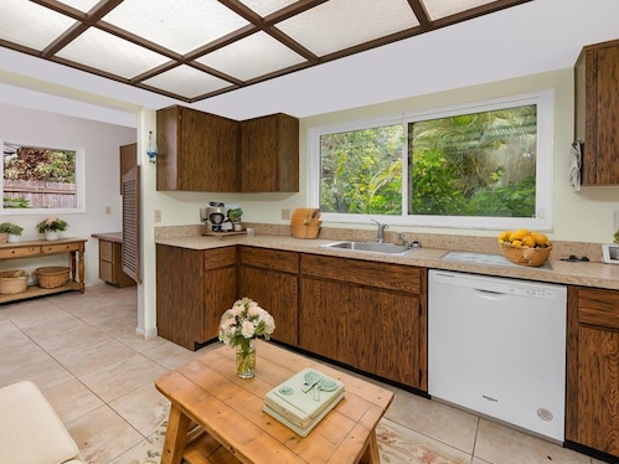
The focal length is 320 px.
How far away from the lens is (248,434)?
48.0 inches

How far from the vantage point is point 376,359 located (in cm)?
239

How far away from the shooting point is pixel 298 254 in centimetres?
273

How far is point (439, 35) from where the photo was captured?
6.48 ft

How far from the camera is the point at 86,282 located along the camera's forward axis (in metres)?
4.87

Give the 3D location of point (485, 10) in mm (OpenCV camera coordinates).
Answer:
(902, -1143, 1712)

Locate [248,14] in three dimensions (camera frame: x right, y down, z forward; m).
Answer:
(-0.33, -1.17, 1.72)

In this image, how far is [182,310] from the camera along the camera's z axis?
2.93m

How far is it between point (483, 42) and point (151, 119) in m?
2.80

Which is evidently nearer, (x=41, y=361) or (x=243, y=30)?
(x=243, y=30)

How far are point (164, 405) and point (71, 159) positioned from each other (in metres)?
4.32

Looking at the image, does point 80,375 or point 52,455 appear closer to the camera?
point 52,455

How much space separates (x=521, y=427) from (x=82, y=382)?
2.91m

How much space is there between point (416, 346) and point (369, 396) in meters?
0.89

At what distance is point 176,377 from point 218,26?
193 cm

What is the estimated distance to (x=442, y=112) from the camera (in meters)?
2.72

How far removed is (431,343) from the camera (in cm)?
219

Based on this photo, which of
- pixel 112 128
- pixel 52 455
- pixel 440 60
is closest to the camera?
pixel 52 455

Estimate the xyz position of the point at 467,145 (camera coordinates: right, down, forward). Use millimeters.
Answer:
(1274, -705, 2707)

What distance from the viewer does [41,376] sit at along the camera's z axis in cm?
236

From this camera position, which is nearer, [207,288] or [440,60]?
[440,60]

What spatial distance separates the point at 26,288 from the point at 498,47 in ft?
18.5

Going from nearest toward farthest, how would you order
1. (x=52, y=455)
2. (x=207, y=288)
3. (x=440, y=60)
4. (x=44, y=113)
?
1. (x=52, y=455)
2. (x=440, y=60)
3. (x=207, y=288)
4. (x=44, y=113)
